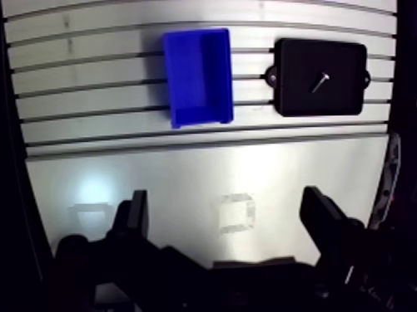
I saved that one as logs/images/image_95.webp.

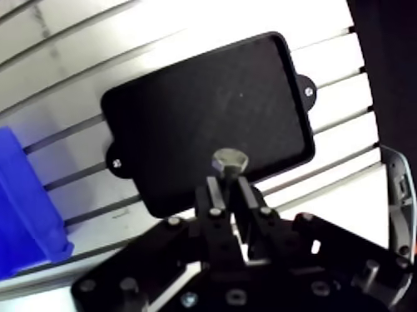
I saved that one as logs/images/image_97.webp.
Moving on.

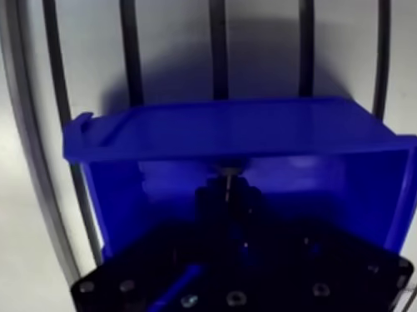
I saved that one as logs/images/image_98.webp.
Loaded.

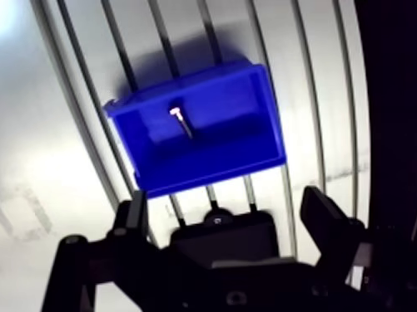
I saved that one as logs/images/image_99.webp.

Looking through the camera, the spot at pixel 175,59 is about three hundred forty millimetres away.
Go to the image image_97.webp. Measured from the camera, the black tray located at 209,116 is three hundred thirty-three millimetres away.
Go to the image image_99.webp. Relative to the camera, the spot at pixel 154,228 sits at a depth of four hundred thirty-seven millimetres.
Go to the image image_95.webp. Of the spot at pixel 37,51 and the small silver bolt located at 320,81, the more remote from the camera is the small silver bolt located at 320,81.
